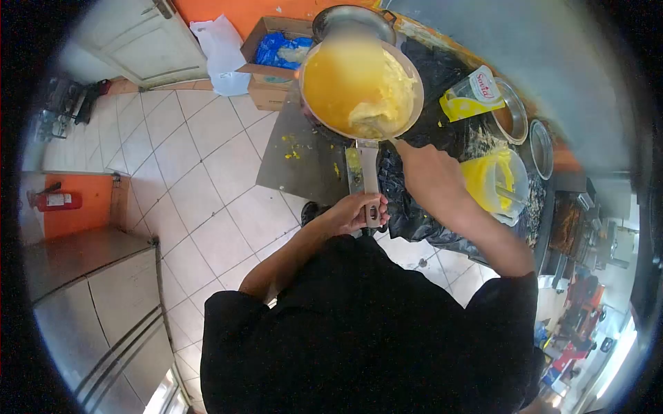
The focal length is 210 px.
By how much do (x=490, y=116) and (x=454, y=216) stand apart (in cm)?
80.4

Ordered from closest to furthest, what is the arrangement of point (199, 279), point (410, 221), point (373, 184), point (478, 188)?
point (373, 184)
point (478, 188)
point (410, 221)
point (199, 279)

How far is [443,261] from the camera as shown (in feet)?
5.377

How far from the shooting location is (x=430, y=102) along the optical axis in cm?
66.5

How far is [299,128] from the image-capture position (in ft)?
1.992

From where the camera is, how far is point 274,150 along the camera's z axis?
23.86 inches

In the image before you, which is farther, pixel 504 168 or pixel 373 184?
pixel 504 168

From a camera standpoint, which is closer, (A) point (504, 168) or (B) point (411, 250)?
(A) point (504, 168)

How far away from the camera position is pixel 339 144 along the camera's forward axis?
626mm

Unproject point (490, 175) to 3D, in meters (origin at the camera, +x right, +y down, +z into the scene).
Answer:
(0.444, -0.119, 0.515)

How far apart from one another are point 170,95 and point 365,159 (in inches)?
62.60

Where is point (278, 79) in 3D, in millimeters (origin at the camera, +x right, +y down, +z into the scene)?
(-329, -703, 903)

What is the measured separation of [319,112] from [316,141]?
0.194 m

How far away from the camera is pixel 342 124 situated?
442mm

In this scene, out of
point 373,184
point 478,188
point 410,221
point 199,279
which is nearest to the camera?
point 373,184

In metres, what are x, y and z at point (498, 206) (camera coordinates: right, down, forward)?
(0.472, -0.026, 0.515)

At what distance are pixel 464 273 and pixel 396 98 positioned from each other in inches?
67.78

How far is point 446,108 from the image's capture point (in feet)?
2.115

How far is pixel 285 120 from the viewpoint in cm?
59.2

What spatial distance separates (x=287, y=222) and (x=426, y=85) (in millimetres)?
1151

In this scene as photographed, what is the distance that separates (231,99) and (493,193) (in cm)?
160.1

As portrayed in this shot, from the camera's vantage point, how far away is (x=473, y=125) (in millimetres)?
696
